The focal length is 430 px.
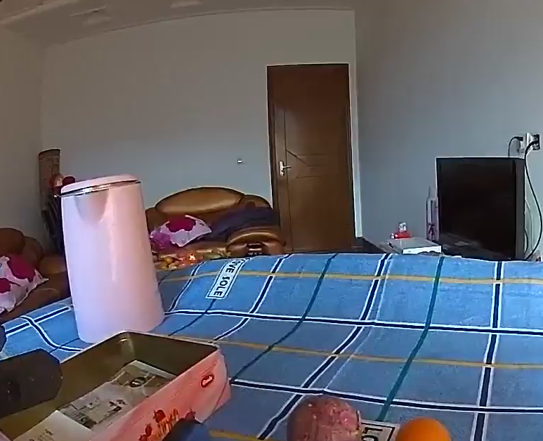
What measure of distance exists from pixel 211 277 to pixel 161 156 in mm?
4019

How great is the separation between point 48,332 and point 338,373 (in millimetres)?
452

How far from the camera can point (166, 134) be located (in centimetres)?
444.8

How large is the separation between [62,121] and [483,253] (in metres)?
4.398

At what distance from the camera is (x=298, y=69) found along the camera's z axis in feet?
14.941

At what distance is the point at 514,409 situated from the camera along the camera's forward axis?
10.60 inches

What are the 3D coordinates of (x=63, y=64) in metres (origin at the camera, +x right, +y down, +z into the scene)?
(-2.447, -1.818, 4.291)

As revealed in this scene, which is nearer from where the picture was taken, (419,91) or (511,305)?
(511,305)

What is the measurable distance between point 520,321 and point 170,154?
4.354 m

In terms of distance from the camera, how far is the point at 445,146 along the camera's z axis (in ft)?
8.242

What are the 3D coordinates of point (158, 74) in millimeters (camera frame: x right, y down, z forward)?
(-1281, -1583, 4389)

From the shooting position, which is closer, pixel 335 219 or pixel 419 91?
pixel 419 91

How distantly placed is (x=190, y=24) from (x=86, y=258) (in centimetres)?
446.7

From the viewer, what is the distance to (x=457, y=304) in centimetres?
46.3

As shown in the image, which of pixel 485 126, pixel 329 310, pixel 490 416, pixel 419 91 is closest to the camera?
pixel 490 416

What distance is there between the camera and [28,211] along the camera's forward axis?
3989mm

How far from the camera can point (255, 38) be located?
4.439m

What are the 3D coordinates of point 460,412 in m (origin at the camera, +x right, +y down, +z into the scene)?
(0.141, 0.147, 0.284)

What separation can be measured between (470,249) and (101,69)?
13.749ft

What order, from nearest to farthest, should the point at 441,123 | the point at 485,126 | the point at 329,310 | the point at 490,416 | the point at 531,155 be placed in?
the point at 490,416 → the point at 329,310 → the point at 531,155 → the point at 485,126 → the point at 441,123

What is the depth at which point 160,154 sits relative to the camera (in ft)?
14.631

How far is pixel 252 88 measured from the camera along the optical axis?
4499mm

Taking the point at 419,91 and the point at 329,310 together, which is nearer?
the point at 329,310
